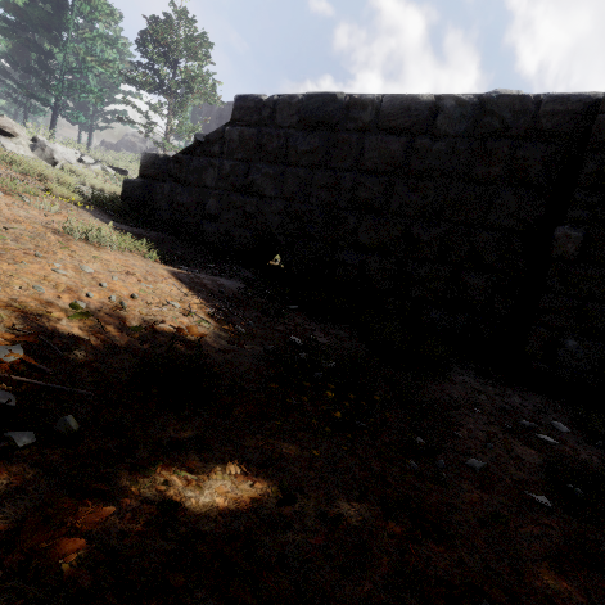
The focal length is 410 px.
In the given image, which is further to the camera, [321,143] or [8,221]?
[321,143]

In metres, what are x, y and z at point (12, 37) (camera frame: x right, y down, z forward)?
(-15.32, -13.82, 24.01)

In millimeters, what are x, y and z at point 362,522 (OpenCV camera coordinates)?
(228, 829, 1458)

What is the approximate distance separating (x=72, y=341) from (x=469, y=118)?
15.2ft

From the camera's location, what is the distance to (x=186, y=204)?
6.93 m

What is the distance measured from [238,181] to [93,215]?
2.05m

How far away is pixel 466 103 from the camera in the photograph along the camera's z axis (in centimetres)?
480

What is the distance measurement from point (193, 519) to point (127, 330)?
1.38 meters

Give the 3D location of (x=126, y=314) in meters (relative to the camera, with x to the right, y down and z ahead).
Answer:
(-1.08, 0.09, 2.59)

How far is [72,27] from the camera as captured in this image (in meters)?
25.2

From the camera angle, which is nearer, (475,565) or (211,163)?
(475,565)

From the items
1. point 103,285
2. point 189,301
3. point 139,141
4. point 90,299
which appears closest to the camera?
point 90,299

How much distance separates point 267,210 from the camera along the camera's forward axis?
20.1 feet

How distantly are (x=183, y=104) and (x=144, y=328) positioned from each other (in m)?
20.8

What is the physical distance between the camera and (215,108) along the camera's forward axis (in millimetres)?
31286

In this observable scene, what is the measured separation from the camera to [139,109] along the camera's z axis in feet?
66.3

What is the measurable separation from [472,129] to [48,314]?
4.59 meters

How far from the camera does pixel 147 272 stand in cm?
365

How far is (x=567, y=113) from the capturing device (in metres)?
4.29

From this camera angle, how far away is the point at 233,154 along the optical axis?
6.47 metres

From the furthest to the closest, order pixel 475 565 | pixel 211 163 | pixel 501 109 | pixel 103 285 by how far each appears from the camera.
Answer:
pixel 211 163 → pixel 501 109 → pixel 103 285 → pixel 475 565

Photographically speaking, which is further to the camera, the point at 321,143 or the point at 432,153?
the point at 321,143

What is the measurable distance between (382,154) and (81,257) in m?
3.66
